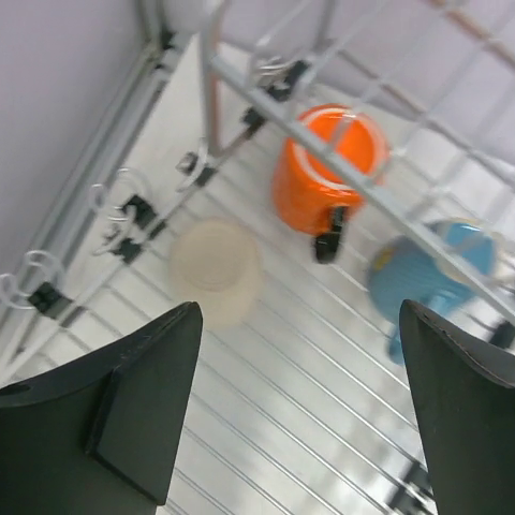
(1) With pixel x growing to the right, is the x of the light blue mug seen at (403, 273) minus the x of the orange mug seen at (313, 201) positive or negative?
Options: positive | negative
Solution: positive
(2) Imagine looking back at the camera from the far side of the scene. Would the light blue mug seen at (403, 273) be on your left or right compared to the orange mug seen at (313, 201)?
Options: left | right
Solution: left
